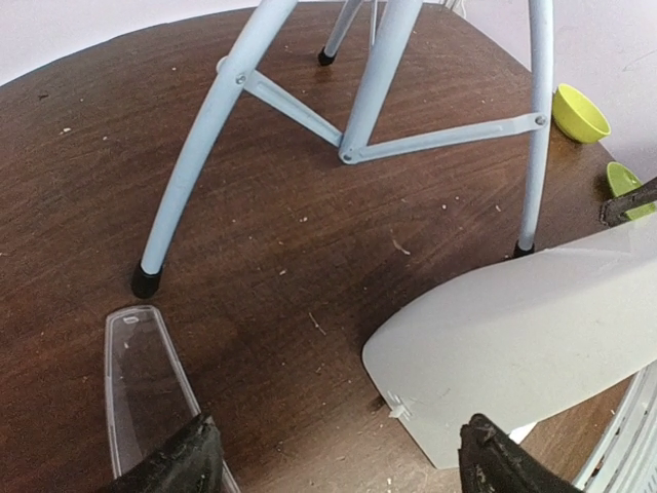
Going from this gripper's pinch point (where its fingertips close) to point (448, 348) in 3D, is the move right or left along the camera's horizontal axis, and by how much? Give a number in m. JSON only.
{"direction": "right", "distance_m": 0.050}

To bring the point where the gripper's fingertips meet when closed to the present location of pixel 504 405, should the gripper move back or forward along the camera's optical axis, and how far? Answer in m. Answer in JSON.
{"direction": "forward", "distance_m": 0.038}

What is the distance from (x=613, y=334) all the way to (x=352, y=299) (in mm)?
179

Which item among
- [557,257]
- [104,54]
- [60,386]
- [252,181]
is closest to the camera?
[557,257]

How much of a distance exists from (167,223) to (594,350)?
0.665 ft

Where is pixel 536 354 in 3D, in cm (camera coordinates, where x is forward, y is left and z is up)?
(11.1, -7.4, -3.6)

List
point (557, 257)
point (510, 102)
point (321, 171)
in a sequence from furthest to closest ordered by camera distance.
point (510, 102), point (321, 171), point (557, 257)

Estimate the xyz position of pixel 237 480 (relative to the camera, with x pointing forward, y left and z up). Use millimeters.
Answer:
(174, 60, -135)

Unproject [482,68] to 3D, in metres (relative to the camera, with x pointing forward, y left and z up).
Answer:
(0.480, -0.241, 0.311)

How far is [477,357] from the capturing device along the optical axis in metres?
0.14

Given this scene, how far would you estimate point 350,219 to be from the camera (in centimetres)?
27.7

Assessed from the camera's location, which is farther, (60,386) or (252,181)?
(252,181)

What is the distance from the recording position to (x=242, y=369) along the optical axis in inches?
8.14

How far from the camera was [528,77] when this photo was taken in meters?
0.52

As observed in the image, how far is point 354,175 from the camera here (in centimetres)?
30.0

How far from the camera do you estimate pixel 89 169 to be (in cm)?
24.6

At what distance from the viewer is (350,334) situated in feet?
0.77

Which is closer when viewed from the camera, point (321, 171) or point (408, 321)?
point (408, 321)

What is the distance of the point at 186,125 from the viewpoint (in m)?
0.29

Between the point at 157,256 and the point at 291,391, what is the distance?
0.12 m

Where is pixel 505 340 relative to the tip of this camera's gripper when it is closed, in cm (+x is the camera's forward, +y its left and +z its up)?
(2.9, -6.5, 2.0)

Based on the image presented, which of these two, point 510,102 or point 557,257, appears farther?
point 510,102

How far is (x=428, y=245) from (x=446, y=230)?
2.7 cm

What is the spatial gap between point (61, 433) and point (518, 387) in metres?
0.26

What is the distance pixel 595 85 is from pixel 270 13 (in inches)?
27.33

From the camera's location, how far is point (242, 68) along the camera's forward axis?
0.13 m

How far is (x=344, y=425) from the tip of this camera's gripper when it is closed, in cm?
12.4
